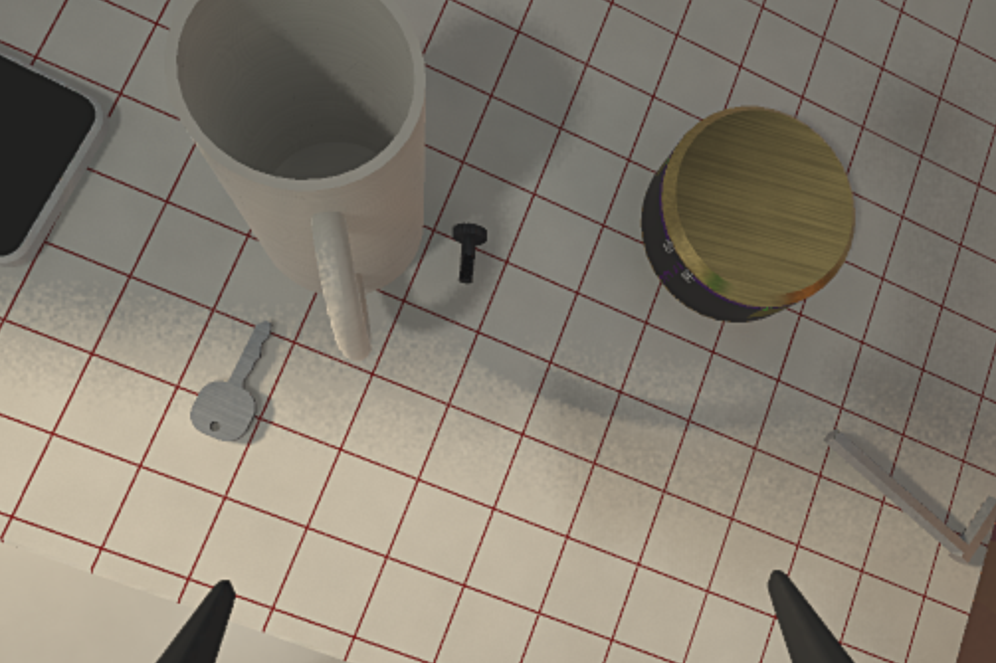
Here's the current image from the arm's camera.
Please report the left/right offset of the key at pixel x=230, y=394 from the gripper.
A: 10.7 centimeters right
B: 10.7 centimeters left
B
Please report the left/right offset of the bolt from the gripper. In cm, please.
1.4 centimeters left.
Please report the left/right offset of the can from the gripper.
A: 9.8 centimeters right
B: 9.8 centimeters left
A
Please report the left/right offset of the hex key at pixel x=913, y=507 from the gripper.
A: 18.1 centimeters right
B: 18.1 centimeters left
A
